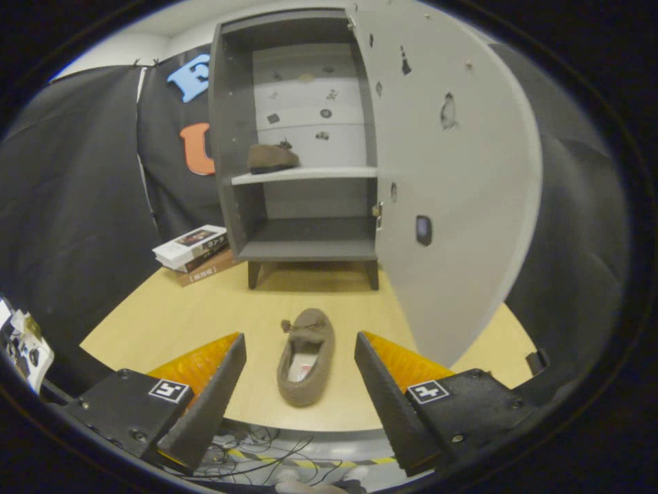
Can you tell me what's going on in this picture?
A two-jawed gripper faces a brown shoe on a light wooden table, with an open grey cabinet holding another brown shoe behind it.
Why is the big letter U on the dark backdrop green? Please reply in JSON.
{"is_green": false, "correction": "The letter U on the dark backdrop is orange-red, not green."}
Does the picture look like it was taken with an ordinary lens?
No, it has a strong fisheye look, with curved lines and dark, rounded edges.
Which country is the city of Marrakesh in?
Marrakesh is in Morocco.
Work out how far the wooden table located at [162, 322] is from the grey shoe cabinet located at [238, 138]. I need it in cm. Leave out the unit.
59.3
